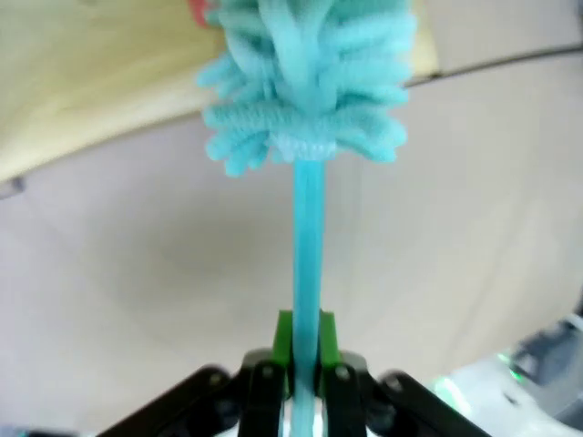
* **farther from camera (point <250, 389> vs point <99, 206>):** point <99, 206>
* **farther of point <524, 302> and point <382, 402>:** point <524, 302>
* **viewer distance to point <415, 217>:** 362 mm
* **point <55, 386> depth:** 370 mm
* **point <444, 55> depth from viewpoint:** 310 mm
